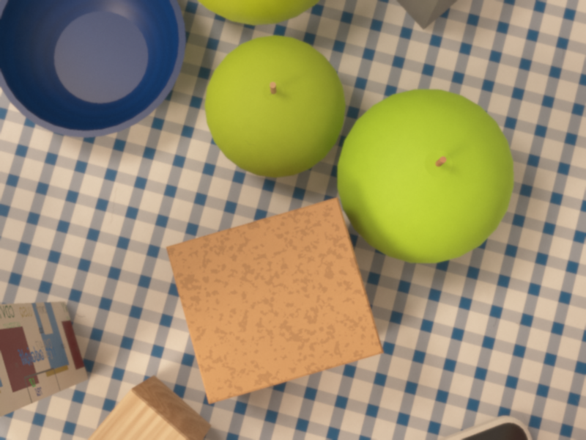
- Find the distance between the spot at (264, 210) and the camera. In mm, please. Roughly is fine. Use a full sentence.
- The scene depth at the spot at (264, 210) is 385 millimetres.
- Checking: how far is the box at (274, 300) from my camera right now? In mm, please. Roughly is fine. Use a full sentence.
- The estimated depth of the box at (274, 300) from the camera is 315 millimetres.
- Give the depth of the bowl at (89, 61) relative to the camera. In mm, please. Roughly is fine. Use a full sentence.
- The camera sees the bowl at (89, 61) at a depth of 388 millimetres.
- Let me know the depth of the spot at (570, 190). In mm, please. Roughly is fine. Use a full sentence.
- The distance from the camera to the spot at (570, 190) is 386 millimetres.
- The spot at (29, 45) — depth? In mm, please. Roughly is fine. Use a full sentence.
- The range from the camera to the spot at (29, 45) is 381 millimetres.
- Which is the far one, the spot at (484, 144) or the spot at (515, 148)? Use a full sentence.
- Of the spot at (484, 144) and the spot at (515, 148), the one sitting further away is the spot at (515, 148).
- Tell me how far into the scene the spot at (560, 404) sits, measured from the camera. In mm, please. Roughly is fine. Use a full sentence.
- The spot at (560, 404) sits 377 millimetres from the camera.
